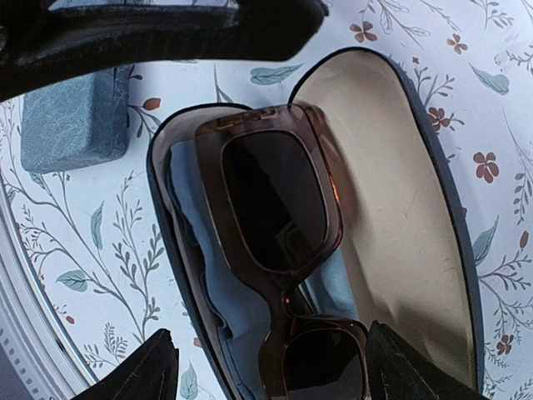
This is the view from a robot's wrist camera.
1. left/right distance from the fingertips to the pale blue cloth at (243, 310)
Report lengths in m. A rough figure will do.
Left by 0.01 m.
